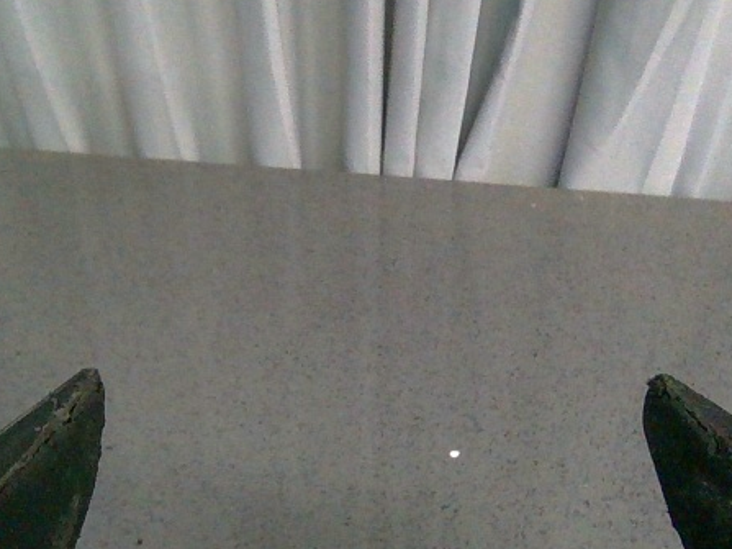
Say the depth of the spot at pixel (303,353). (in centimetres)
The spot at pixel (303,353) sits 46.3 cm from the camera.
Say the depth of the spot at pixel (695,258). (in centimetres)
The spot at pixel (695,258) sits 56.3 cm from the camera.
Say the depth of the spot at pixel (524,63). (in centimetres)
The spot at pixel (524,63) sits 58.6 cm from the camera.
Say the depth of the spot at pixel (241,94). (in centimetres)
The spot at pixel (241,94) sits 67.0 cm from the camera.
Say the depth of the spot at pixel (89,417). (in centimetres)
The spot at pixel (89,417) sits 9.1 cm from the camera.
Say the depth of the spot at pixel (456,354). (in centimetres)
The spot at pixel (456,354) sits 46.3 cm from the camera.
